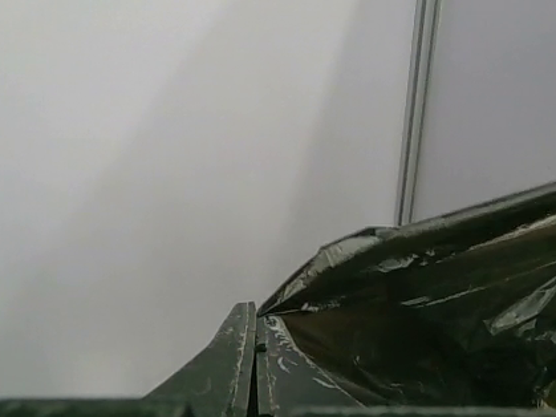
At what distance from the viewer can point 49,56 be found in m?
0.547

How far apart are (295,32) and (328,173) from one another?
0.253 metres

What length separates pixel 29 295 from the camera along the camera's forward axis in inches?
23.71

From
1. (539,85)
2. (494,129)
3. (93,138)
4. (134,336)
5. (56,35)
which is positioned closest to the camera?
(56,35)

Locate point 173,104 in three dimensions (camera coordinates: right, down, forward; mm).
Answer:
(-134, -132, 666)

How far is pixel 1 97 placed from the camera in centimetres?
52.3

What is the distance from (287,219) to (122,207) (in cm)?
31.5

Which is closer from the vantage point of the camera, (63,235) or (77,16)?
(77,16)

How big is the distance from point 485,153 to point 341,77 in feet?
0.992

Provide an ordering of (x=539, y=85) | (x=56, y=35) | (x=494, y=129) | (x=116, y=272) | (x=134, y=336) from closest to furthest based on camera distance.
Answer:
(x=56, y=35) < (x=116, y=272) < (x=134, y=336) < (x=539, y=85) < (x=494, y=129)

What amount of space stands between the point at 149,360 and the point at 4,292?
26.4 cm

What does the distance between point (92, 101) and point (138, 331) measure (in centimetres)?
33.4

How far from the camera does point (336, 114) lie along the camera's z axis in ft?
2.912

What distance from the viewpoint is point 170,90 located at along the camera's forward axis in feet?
2.159

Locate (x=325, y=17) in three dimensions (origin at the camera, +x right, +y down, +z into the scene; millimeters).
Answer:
(71, -285, 802)

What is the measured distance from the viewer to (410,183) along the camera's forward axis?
1073 mm

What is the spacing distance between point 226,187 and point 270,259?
181 millimetres

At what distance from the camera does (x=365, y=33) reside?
87.4cm

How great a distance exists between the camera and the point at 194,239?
757 millimetres

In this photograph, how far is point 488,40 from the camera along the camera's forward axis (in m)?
0.883

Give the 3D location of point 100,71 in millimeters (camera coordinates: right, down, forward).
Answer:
(-201, -154, 588)

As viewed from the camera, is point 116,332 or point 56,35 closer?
point 56,35

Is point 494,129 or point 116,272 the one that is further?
point 494,129
